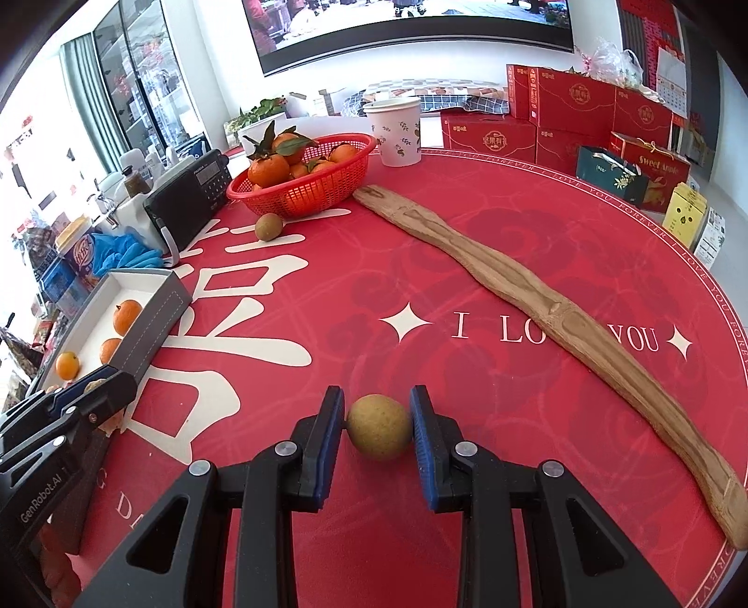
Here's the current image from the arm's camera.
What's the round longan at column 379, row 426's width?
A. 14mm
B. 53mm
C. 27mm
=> C
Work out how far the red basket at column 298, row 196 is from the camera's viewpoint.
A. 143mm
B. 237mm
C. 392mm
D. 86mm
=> B
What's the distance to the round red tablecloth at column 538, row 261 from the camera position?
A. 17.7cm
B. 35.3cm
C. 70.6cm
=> A
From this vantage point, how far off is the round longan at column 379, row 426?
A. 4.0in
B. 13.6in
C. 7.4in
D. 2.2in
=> A
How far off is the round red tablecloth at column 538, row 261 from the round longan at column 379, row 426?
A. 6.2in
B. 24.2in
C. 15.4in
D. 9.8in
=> A
